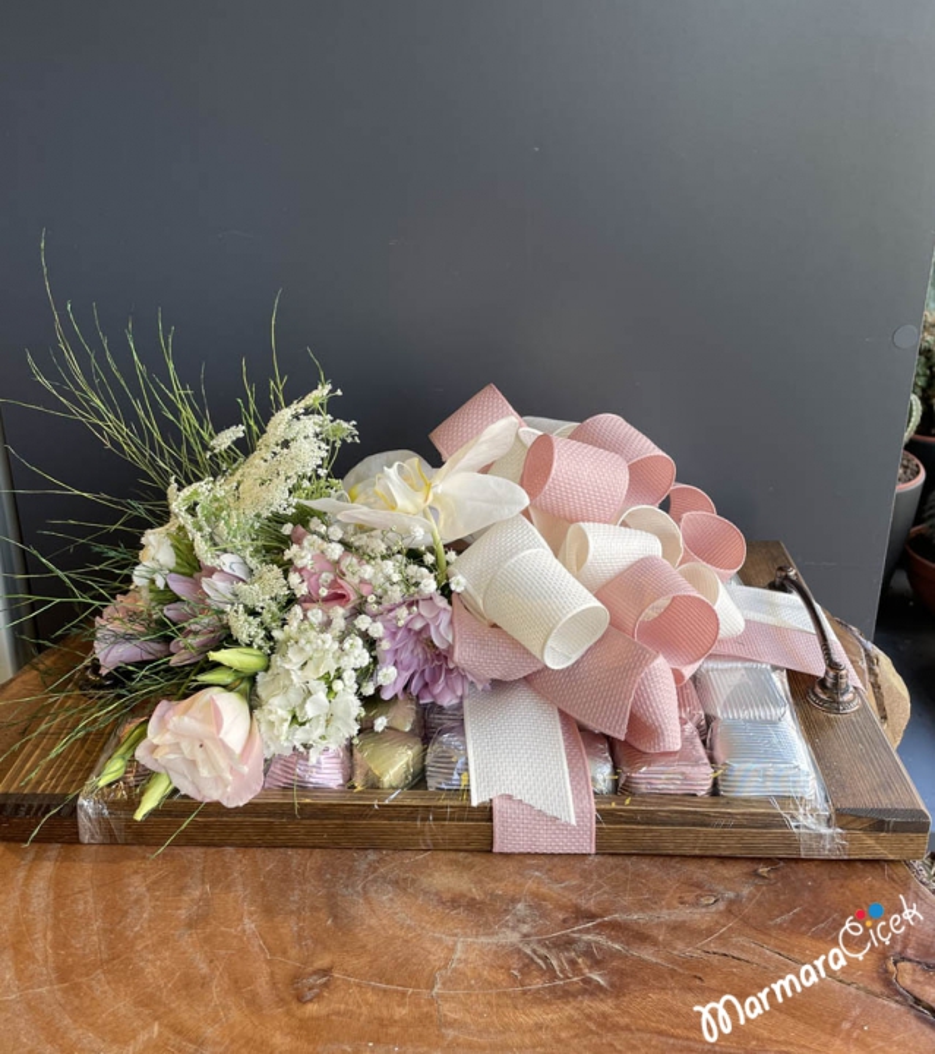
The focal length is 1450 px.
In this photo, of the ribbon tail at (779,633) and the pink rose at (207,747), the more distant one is the ribbon tail.
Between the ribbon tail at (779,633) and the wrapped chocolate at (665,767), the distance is 5.7 in.
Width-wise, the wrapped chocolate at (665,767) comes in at 1.9 in.
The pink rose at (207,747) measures 2.2 in across.
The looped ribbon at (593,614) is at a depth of 30.9 in.
